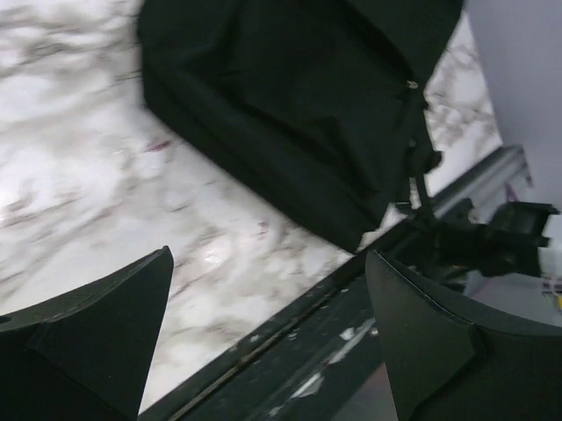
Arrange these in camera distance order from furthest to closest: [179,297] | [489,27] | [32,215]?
[489,27]
[179,297]
[32,215]

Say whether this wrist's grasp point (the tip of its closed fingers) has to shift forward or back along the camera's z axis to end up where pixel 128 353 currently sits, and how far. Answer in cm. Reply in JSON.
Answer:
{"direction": "back", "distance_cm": 4.2}

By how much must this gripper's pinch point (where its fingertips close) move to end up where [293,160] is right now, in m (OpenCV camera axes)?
(0.015, -0.067, 0.153)

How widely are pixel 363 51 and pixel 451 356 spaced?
0.37 m

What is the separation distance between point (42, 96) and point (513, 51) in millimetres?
696

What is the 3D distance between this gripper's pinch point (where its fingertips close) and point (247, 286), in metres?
0.22

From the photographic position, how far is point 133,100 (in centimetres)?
30.4

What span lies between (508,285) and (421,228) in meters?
0.27

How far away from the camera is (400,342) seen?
0.11 metres

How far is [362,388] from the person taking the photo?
43.5 cm

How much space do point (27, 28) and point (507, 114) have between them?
72.9 cm

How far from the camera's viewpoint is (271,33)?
0.30m

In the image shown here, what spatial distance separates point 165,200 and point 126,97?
9.6 cm

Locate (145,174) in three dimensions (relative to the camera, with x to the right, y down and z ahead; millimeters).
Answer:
(-124, -37, 308)

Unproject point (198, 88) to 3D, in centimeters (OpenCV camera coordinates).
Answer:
(-6.1, -9.1, 24.6)

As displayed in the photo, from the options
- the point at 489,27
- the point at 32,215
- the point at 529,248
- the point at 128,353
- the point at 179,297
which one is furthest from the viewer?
the point at 489,27

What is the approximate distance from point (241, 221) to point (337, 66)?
0.19 metres

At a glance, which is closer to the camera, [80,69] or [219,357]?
[80,69]

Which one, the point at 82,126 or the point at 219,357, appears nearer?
the point at 82,126

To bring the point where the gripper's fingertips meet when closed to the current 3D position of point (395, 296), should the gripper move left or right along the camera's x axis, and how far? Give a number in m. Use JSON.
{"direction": "right", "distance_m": 0.043}

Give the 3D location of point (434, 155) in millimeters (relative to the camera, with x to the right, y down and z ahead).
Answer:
(214, -84, 488)

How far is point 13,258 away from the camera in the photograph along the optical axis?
0.840 ft

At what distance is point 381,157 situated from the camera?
383 mm

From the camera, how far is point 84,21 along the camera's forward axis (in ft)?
0.93

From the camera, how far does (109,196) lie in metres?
0.29

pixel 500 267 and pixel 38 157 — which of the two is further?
pixel 500 267

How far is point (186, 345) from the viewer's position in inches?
12.72
